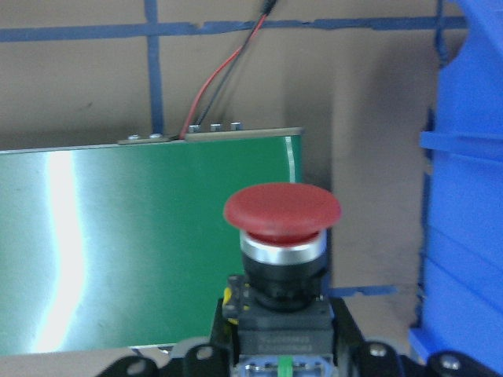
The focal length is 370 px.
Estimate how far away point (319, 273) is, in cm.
13.4
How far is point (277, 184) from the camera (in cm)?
15.2
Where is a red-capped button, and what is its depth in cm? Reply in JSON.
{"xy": [280, 214], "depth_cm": 12.8}
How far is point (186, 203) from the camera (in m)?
0.254
